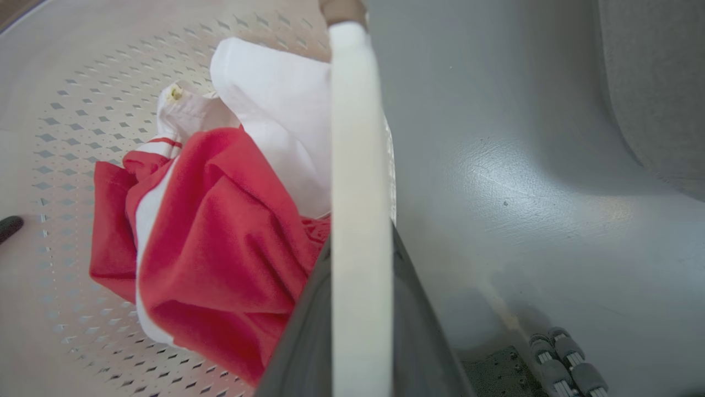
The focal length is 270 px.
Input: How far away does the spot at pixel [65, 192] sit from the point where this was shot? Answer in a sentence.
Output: The camera is separated from the spot at pixel [65, 192] by 19.9 cm.
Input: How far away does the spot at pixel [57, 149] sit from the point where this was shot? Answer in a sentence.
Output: The camera is separated from the spot at pixel [57, 149] by 19.2 cm.
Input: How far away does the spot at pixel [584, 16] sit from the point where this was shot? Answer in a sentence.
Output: The camera is separated from the spot at pixel [584, 16] by 24.1 cm.
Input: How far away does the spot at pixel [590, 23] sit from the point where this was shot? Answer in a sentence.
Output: The camera is separated from the spot at pixel [590, 23] by 24.0 cm.
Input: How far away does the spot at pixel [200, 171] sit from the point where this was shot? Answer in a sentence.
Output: The camera is separated from the spot at pixel [200, 171] by 13.0 cm.
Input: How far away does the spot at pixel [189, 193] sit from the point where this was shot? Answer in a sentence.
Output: The camera is separated from the spot at pixel [189, 193] by 12.7 cm.
